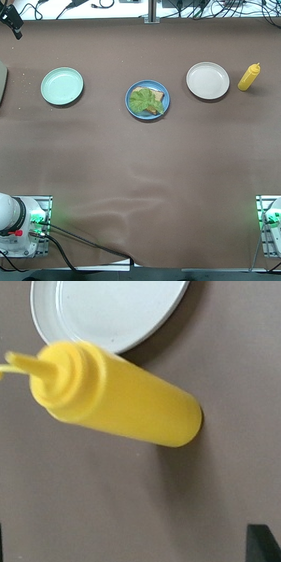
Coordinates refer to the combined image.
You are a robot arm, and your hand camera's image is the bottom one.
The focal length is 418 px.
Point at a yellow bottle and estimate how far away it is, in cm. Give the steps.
Location: (121, 400)
Edge pixels: (77, 424), (111, 353)
Apparent size = sqrt((111 - 77)**2 + (424 - 353)**2) = 79 px
True size ~ 4.4 cm
Distance from the camera = focal length * true size / apparent size = 418 * 4.4 / 79 = 23.3 cm
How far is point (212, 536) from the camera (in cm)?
31.1
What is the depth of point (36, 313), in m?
0.438
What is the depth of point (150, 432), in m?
0.287
